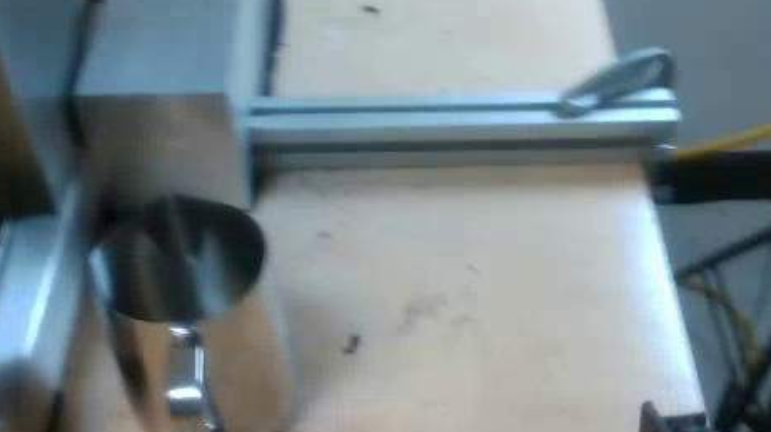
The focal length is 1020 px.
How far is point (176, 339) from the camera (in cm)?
39.3
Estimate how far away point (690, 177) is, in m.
1.777
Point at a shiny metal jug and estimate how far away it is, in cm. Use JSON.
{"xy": [181, 271], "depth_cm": 45.1}
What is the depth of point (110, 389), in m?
0.484
